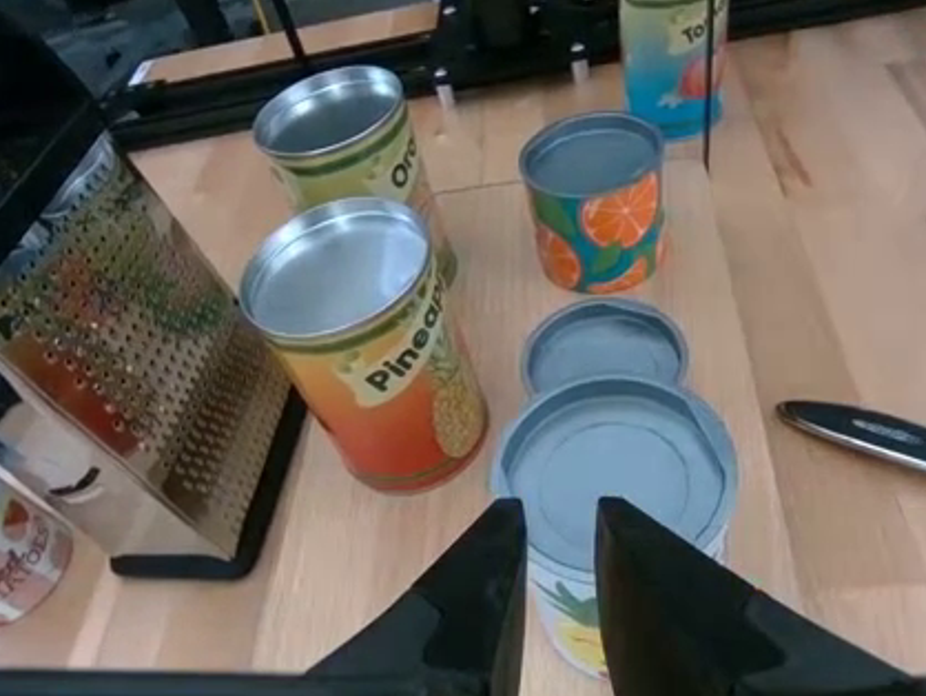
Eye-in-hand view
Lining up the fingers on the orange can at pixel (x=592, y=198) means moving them 0.033 m right and 0.032 m up.
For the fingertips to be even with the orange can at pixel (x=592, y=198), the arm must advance 0.217 m.
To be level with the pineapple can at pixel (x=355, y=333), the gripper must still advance 0.122 m.
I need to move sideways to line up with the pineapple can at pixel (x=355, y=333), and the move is 0.052 m left.
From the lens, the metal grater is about 0.293 m away.
